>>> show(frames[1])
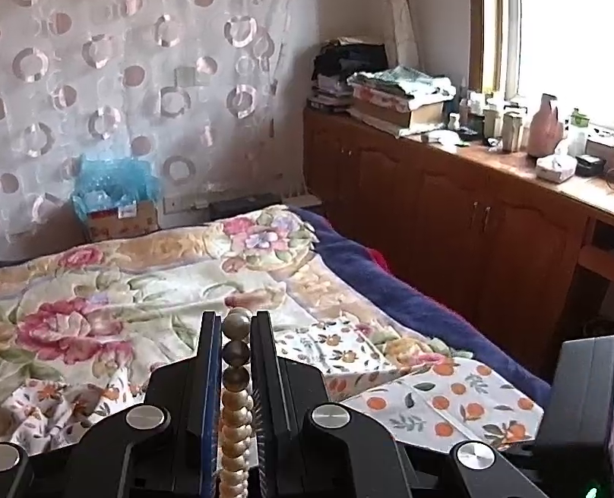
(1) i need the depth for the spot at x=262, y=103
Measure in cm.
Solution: 214
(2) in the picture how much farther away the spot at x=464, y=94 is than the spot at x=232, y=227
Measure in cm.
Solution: 39
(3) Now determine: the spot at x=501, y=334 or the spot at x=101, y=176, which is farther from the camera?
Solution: spot at x=101, y=176
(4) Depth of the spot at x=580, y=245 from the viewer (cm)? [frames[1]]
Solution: 124
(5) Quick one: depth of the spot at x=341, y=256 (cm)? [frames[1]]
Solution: 140
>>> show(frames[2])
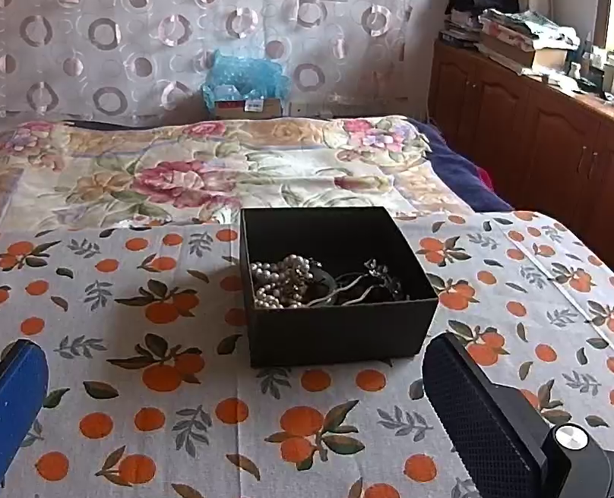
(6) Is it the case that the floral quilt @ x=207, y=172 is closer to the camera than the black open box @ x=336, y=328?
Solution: no
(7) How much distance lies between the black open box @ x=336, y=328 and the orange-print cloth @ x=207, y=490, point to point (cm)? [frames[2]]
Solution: 13
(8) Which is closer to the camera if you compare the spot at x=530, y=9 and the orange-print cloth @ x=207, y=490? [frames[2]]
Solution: orange-print cloth @ x=207, y=490
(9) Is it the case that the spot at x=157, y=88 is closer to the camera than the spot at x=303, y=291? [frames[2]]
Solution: no
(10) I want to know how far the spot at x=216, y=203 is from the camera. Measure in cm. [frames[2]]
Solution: 107
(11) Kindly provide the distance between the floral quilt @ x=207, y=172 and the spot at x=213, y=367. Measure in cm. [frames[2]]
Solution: 96
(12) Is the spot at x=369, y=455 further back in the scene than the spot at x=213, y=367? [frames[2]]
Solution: no
